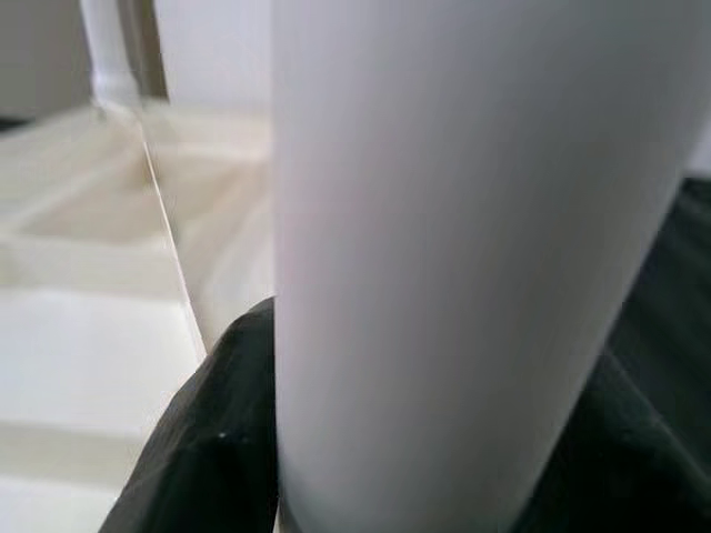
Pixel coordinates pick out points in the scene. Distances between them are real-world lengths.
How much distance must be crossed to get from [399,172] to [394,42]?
1.2 centimetres

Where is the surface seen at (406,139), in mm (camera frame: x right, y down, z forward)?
(5, -12, 46)

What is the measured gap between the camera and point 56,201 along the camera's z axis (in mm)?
327

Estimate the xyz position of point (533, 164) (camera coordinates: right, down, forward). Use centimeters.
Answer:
(1.8, -1.0, 4.6)

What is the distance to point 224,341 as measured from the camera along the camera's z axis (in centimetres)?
6.8

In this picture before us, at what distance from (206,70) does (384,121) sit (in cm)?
51.1

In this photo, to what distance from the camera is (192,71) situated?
492 mm

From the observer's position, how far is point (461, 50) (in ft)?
0.134

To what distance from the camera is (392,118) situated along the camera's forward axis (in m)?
0.045

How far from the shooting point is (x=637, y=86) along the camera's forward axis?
4.3 centimetres

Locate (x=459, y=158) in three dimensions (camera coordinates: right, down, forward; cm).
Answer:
(1.1, -1.0, 4.6)

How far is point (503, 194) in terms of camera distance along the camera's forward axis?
0.047 meters

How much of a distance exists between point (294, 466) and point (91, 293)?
0.233m

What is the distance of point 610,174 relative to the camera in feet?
0.156

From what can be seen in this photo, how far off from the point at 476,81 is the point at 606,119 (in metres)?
0.014

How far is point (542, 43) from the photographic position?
0.040 m

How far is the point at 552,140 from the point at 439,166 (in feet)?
0.037
